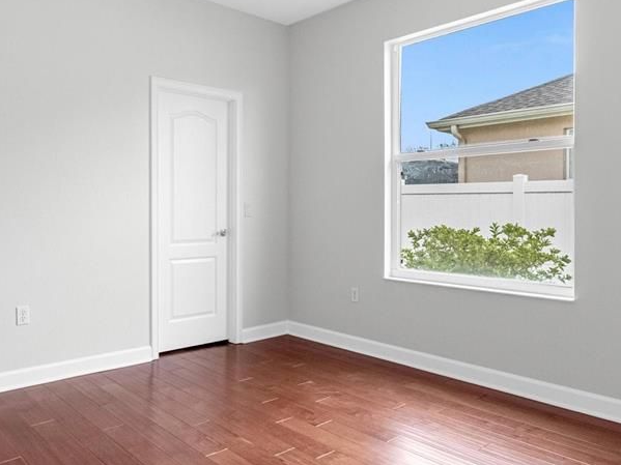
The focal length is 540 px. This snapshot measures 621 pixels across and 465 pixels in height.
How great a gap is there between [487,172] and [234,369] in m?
2.28

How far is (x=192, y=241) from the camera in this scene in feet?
14.8

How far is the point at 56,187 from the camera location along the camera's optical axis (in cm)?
357

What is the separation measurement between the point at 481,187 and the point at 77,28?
9.94ft

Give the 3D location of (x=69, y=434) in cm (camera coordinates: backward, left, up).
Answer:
(-277, 127, -106)

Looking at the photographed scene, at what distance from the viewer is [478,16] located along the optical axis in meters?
3.76

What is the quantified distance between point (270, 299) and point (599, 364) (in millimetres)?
2692

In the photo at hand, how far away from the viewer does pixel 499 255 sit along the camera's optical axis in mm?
3805

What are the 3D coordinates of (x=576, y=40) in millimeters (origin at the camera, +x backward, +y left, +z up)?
(-3315, -1552, 1129)

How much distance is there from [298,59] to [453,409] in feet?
10.9

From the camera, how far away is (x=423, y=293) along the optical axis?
4.12 meters

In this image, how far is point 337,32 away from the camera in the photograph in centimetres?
468

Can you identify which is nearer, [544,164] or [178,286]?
[544,164]

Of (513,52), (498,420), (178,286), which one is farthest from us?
(178,286)

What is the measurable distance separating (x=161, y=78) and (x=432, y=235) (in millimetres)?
2421

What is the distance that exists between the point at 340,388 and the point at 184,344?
1505 millimetres

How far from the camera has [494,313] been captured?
371cm

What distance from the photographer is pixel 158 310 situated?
4.18m

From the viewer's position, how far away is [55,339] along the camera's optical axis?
142 inches

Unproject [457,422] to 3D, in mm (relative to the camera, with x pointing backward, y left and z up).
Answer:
(-3112, -806, -1051)

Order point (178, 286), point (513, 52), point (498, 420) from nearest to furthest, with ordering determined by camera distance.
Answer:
point (498, 420), point (513, 52), point (178, 286)

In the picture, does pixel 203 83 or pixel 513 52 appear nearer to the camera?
pixel 513 52

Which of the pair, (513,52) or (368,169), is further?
(368,169)
